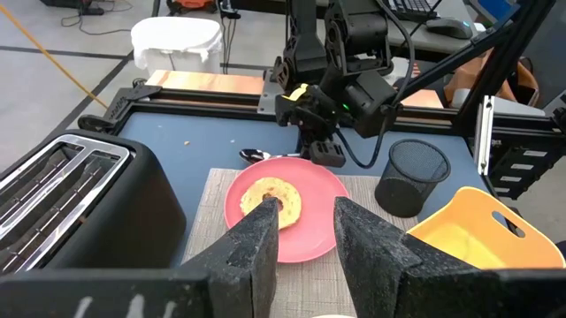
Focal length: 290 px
In the tool frame, the pink plate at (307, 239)'s up/down displacement from the approach line is 206mm down.
The approach-axis offset between the TCP and the pink plate is 273mm.
